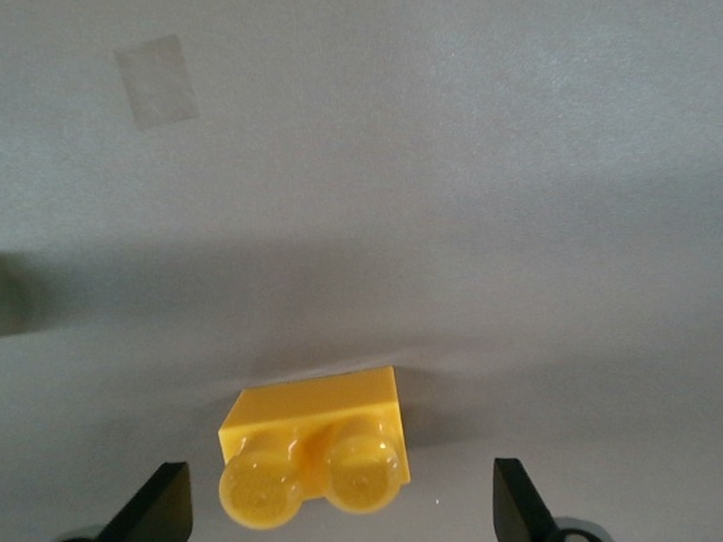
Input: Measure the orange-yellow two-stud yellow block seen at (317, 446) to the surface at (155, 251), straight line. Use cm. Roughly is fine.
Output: About 10 centimetres, straight-line.
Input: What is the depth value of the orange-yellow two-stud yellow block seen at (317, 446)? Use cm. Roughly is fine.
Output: Depth: 17 centimetres.
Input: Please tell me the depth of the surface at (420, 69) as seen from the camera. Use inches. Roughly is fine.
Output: The camera is 7 inches from the surface at (420, 69).
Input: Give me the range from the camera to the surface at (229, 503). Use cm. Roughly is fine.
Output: About 16 centimetres from the camera.
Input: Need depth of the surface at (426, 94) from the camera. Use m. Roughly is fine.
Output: It's 0.19 metres away.
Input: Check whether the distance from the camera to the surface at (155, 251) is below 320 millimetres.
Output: yes
